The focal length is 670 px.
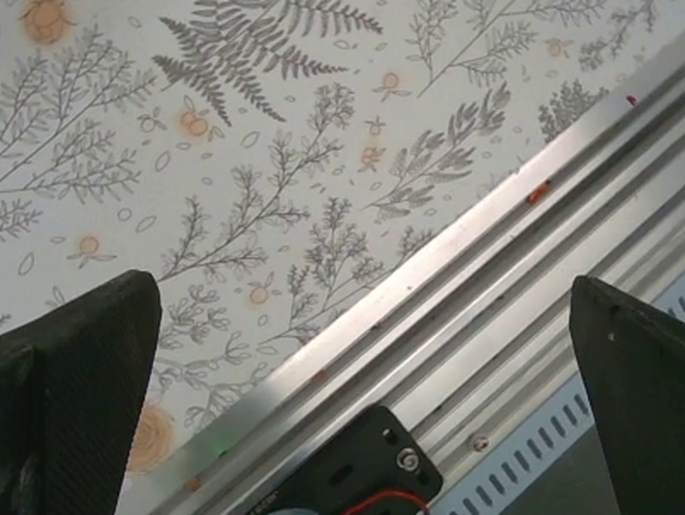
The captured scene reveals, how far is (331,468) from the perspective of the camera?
385 mm

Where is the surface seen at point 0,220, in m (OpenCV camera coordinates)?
(-0.161, -0.018, 0.315)

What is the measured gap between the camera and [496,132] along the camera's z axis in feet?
1.263

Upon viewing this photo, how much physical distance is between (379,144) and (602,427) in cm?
25.2

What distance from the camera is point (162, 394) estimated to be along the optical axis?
1.168 ft

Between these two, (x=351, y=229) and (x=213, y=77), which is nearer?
(x=213, y=77)

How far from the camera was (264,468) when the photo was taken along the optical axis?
15.18 inches

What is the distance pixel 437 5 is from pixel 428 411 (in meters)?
0.237

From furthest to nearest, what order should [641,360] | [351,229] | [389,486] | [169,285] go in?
[389,486] > [351,229] > [169,285] > [641,360]

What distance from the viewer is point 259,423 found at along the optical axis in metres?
0.379

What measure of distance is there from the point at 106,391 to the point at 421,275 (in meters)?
0.285

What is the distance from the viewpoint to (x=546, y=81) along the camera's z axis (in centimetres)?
38.8

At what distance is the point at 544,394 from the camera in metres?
0.432

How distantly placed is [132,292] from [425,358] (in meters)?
0.292

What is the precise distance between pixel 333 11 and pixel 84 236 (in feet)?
0.559

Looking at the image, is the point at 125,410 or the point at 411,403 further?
the point at 411,403

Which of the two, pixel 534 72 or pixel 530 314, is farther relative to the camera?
pixel 530 314

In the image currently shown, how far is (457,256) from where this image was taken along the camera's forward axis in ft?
1.297

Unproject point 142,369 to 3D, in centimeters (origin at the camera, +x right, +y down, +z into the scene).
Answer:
(-4.1, 2.3, 14.0)

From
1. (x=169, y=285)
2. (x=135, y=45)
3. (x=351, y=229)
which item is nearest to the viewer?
(x=135, y=45)

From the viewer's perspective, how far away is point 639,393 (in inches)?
4.57

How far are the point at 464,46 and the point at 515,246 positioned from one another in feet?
0.407

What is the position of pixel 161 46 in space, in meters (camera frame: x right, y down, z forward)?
(-0.089, -0.103, 0.320)
